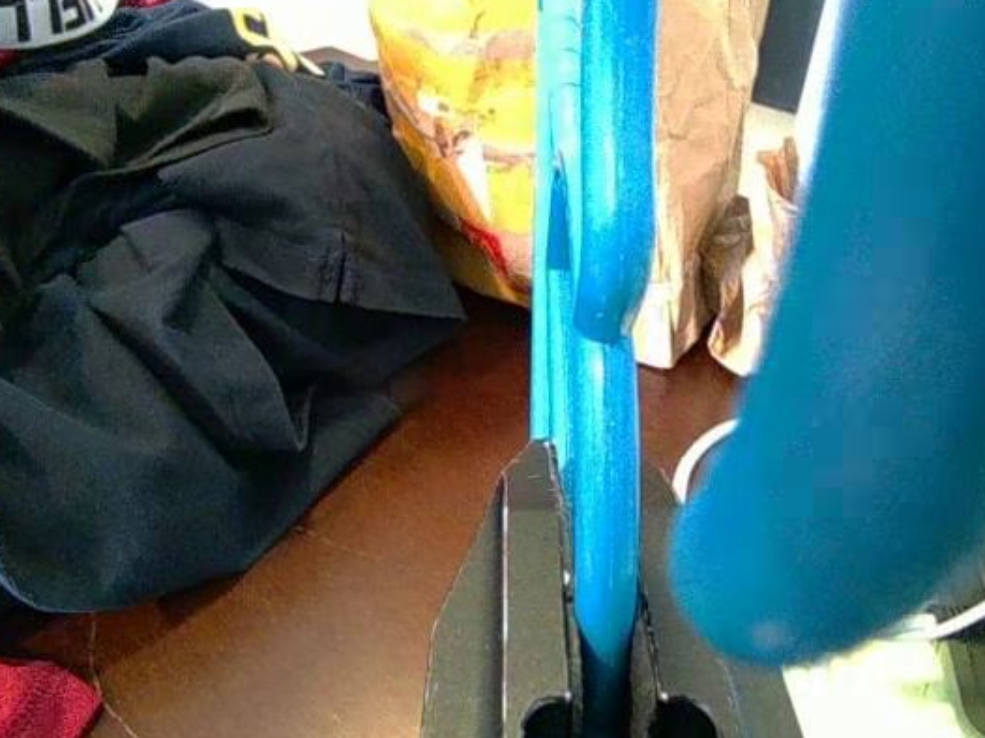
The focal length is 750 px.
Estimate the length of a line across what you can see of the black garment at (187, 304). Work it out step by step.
True span ≈ 25.3 cm
Opposite edges: (187, 60), (187, 585)
Span in the image = 585 − 60 = 525 px
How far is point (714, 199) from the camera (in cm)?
43.2
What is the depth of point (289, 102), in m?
0.378
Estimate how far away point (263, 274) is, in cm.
34.3
